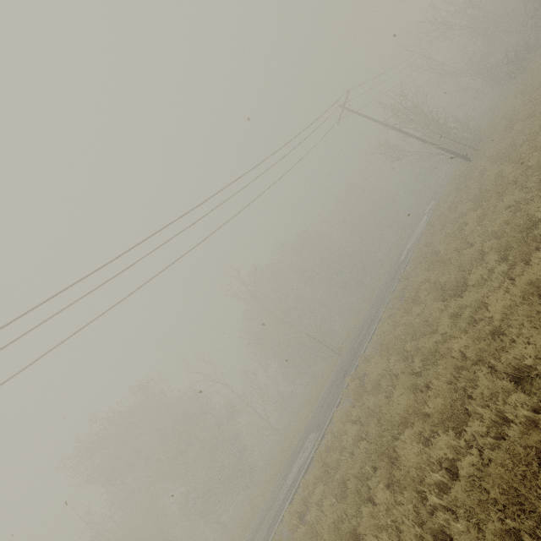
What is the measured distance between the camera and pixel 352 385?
44.3 feet

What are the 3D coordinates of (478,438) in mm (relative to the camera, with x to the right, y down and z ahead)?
(3620, 2927, 4719)

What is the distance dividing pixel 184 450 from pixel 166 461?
3616 mm

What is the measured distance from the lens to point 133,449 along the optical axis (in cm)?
2536

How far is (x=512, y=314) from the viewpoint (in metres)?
5.73

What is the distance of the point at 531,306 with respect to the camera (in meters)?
5.50

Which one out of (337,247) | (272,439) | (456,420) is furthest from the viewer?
(337,247)

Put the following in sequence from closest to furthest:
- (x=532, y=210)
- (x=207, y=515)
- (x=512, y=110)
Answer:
(x=532, y=210) < (x=512, y=110) < (x=207, y=515)

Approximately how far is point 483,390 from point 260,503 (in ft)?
70.8

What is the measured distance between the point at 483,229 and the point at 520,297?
5.40 meters

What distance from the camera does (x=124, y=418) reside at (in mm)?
29312

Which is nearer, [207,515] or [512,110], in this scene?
[512,110]

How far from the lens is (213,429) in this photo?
31.4m

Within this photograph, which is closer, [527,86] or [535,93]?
[535,93]

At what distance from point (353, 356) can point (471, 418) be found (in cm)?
1487

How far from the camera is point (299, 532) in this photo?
9.12 metres

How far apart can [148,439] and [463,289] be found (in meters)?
32.5

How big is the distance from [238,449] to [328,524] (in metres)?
26.6

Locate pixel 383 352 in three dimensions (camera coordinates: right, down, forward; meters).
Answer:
(5.03, 3.64, 12.05)

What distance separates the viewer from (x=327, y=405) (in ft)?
58.0

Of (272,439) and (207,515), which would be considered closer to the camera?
(207,515)

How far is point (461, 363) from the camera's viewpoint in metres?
6.31
